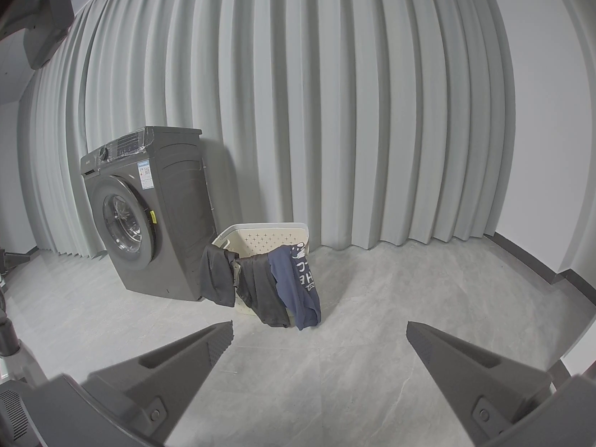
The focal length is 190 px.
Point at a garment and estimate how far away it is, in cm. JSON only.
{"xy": [290, 267], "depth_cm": 58.9}
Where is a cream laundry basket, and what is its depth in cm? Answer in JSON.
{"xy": [254, 238], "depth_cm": 87.2}
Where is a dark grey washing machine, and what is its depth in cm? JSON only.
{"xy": [146, 187], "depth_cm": 56.8}
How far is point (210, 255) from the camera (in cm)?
61.3
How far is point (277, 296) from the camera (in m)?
0.644
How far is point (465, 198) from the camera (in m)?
1.165
